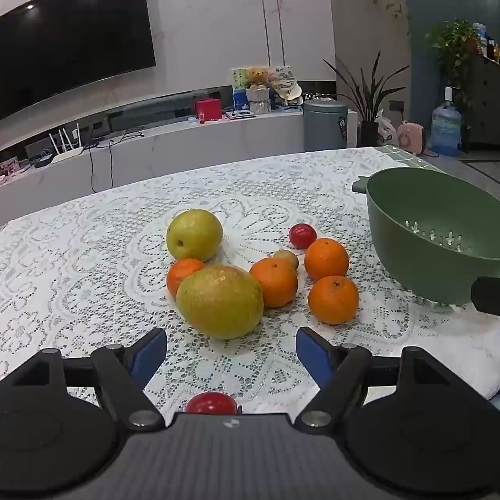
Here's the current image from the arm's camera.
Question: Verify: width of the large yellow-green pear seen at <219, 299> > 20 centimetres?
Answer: no

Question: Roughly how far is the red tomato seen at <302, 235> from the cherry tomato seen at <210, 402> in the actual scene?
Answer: 21.3 centimetres

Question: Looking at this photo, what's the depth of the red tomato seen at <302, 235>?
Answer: 32.4 centimetres

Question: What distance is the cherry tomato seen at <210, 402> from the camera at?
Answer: 17.4 centimetres

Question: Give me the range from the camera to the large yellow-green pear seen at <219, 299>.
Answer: 21.2 centimetres

